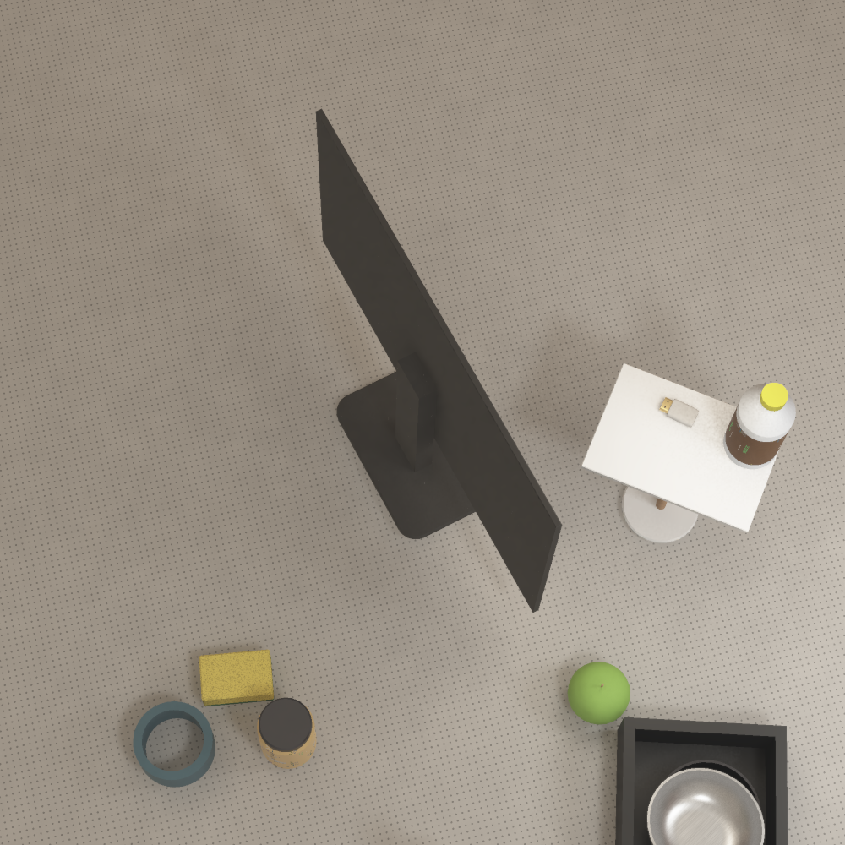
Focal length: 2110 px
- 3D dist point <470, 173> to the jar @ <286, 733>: 0.85 meters
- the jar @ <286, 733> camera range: 2.53 meters
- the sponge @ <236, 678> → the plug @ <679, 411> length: 0.64 meters
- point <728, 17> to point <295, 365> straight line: 0.81 meters
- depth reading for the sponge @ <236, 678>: 2.63 meters
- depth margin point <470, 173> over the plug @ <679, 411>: 0.38 meters
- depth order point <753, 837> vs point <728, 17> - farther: point <728, 17>
